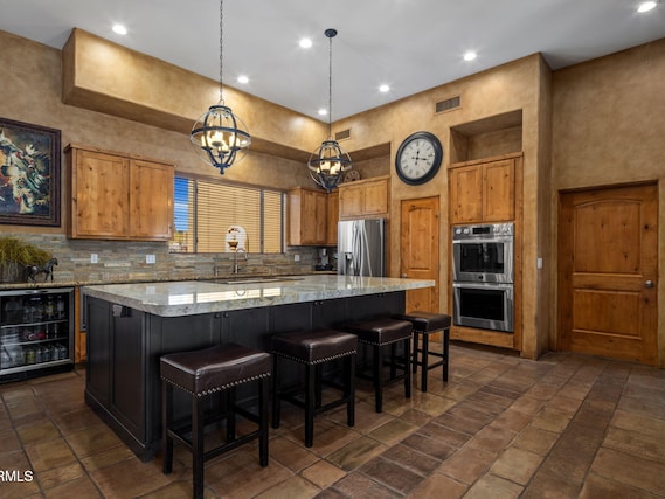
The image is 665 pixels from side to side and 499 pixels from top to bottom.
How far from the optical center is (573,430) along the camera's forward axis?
2642mm

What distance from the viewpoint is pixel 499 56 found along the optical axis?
454cm

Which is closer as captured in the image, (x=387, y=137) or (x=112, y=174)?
(x=112, y=174)

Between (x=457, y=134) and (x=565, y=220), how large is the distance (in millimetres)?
1818

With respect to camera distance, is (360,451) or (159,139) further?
(159,139)

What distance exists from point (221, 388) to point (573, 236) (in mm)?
4749

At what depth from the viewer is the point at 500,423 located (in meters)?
2.72

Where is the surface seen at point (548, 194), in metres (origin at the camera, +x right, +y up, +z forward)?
(2.73, 0.70, 4.81)

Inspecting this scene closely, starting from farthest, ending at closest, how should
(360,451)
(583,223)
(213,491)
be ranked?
(583,223) → (360,451) → (213,491)

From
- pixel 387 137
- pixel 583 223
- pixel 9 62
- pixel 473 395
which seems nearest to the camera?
pixel 473 395

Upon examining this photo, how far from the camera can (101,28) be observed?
3830mm

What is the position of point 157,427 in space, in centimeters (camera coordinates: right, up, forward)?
(-105, -106, 220)

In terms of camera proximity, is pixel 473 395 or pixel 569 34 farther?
pixel 569 34

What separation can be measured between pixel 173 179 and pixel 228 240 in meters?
1.32

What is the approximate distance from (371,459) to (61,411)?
2.35 meters

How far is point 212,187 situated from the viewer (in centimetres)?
572

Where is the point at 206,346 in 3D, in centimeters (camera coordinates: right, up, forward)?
(-81, -62, 238)

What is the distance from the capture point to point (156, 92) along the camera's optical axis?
445 cm

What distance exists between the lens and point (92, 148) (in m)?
4.18

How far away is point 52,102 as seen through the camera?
4172 millimetres

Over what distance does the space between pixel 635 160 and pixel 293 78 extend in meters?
4.21

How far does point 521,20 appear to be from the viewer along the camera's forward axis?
12.6ft

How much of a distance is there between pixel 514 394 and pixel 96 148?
5.01 m
